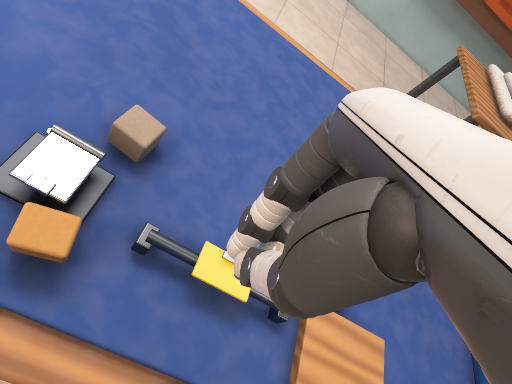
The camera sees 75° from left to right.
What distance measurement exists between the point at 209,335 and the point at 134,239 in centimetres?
17.3

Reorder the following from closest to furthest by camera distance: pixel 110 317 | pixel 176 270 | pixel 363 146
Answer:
pixel 363 146 < pixel 110 317 < pixel 176 270

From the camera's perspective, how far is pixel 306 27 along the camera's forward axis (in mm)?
2875

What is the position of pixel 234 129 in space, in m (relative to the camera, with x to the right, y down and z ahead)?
(-0.044, -0.128, 0.680)

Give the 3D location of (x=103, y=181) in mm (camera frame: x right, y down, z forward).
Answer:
(-220, -15, 480)

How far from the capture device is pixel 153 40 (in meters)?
0.669

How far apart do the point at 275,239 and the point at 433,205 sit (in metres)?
0.157

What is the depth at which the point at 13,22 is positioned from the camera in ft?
1.716

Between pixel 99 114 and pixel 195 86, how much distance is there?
21.1 centimetres

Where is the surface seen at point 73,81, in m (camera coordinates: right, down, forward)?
(-0.292, -0.177, 0.534)

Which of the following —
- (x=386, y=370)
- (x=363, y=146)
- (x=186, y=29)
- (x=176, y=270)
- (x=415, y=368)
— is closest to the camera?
(x=363, y=146)

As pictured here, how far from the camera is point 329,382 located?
0.516m

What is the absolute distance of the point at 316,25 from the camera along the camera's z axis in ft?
9.834

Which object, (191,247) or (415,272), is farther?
(191,247)

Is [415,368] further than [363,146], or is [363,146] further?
[415,368]

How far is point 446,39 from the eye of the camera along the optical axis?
3.708m

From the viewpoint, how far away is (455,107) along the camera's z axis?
4.056 metres

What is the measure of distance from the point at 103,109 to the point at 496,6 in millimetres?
4065

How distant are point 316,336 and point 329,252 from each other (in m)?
0.486

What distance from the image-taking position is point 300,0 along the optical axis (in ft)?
10.002

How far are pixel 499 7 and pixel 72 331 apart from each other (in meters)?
4.286

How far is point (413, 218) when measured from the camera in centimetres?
9.4

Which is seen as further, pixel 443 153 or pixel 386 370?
pixel 386 370
